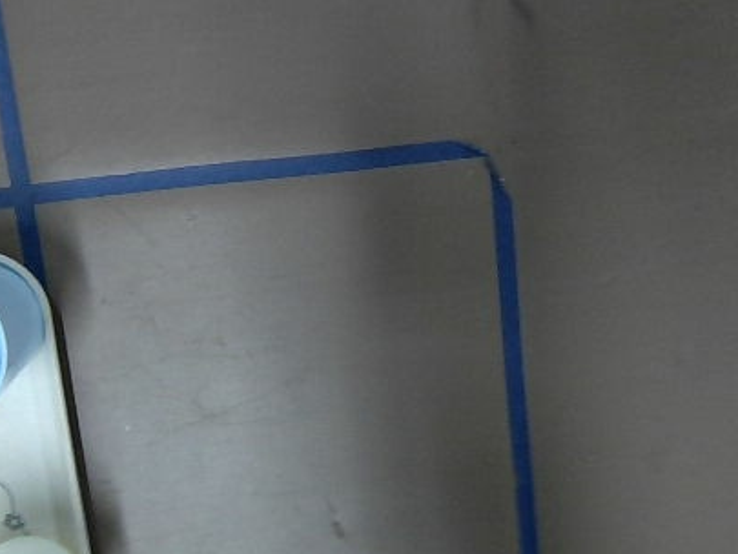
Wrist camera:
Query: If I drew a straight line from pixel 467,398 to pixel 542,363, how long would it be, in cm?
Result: 4.3
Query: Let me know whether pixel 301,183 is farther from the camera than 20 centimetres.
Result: Yes
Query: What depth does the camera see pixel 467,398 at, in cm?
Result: 44.4
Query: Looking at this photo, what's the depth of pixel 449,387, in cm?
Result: 44.2
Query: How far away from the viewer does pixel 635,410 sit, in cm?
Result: 44.9
